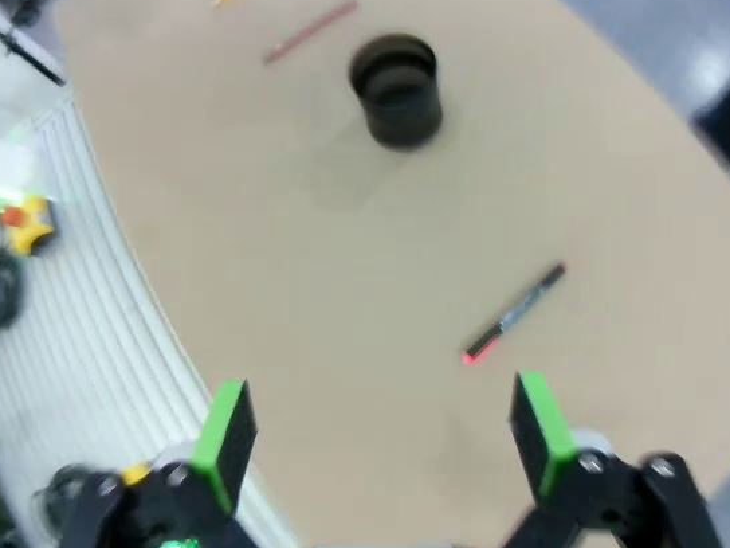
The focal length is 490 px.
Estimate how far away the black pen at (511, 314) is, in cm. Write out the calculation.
Real span ≈ 13.6 cm
Opposite edges: (464, 362), (564, 263)
Span in pixels = √((564 − 464)² + (362 − 263)²) = 141 px
Depth = focal length × real span ÷ span in pixels = 490 × 13.6 ÷ 141 = 47.3 cm
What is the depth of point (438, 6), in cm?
54.5
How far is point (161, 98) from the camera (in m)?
0.590
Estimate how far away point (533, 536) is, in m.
0.077
